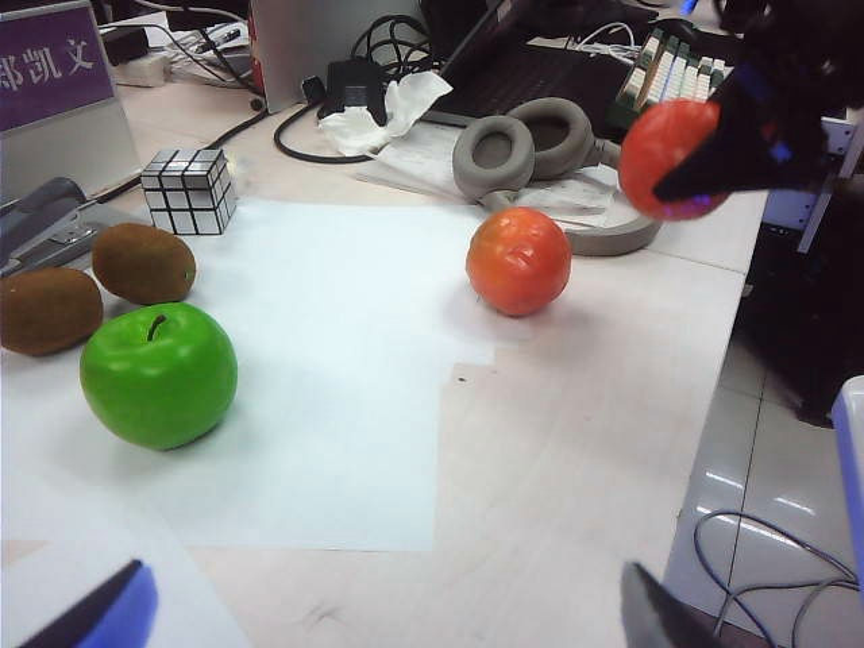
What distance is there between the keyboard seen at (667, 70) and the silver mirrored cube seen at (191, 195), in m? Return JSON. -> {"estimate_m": 0.610}
